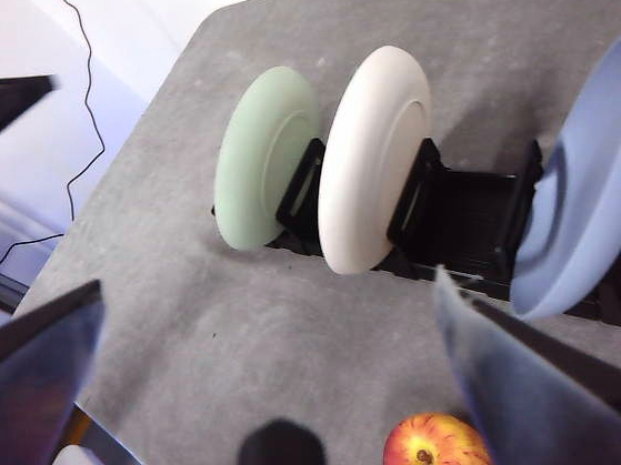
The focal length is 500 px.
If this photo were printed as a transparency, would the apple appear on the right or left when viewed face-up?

right

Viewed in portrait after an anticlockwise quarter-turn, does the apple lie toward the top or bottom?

top

